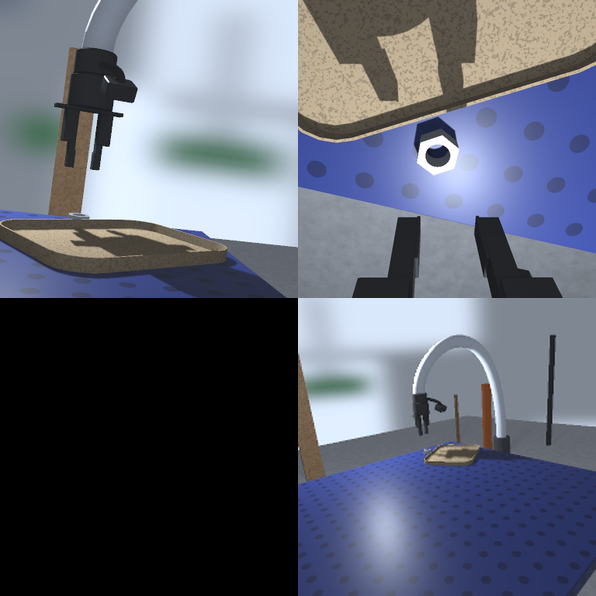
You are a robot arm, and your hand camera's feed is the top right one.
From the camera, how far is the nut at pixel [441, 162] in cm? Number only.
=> 21.6
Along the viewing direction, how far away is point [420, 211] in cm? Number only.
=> 24.7
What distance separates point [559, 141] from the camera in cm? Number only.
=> 22.6
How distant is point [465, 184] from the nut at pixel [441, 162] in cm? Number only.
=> 3.8
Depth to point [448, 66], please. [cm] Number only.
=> 19.0
